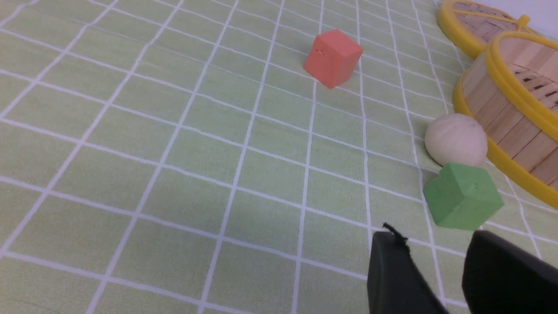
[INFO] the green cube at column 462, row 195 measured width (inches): 2.1
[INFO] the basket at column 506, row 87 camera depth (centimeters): 35.3
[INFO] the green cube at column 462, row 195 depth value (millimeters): 269
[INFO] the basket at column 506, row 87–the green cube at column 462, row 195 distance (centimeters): 14.5
